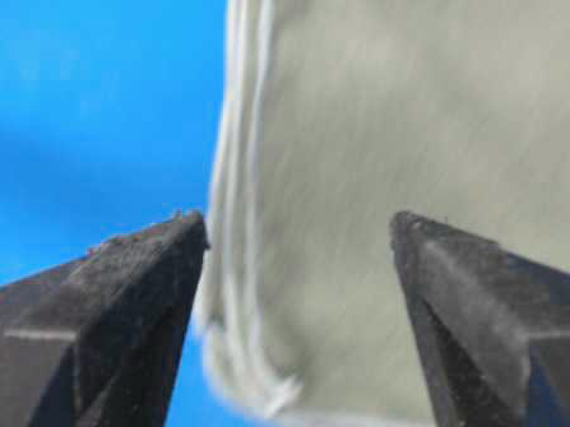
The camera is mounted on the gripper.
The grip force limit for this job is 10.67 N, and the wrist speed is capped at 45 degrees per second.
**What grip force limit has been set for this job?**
The grip force limit has been set at 10.67 N.

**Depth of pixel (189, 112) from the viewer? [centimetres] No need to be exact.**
42 centimetres.

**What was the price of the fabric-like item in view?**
The price cannot be determined from the photo.

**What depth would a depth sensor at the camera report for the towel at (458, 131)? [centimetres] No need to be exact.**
40 centimetres.

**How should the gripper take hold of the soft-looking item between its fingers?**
It should pinch a raised fold or an edge gently, so that the material is not pulled or snagged.

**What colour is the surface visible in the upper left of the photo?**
The surface in the upper left is blue.

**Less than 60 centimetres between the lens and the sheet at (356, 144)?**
Yes.

